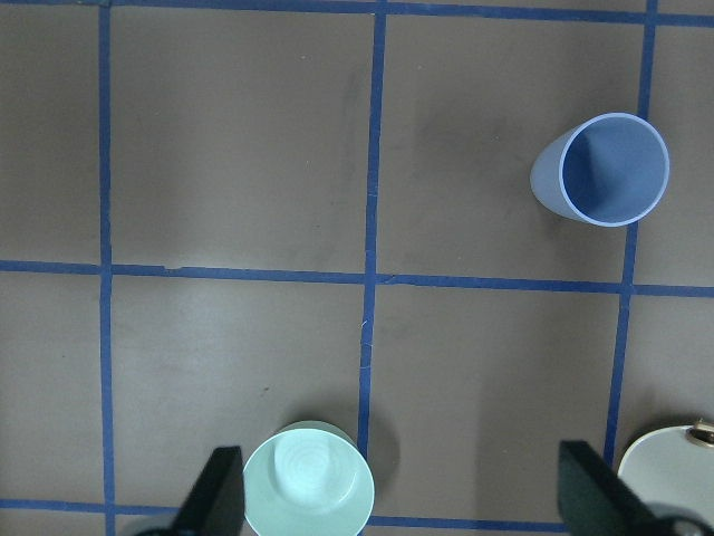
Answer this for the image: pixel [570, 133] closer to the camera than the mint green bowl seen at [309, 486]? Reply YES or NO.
YES.

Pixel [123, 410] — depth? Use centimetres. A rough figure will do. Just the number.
50

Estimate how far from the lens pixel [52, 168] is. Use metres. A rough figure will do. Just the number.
0.47

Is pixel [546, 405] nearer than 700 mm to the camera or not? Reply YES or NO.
YES.

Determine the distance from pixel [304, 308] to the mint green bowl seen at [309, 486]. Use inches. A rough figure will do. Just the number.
7

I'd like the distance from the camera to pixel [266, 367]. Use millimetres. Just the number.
490

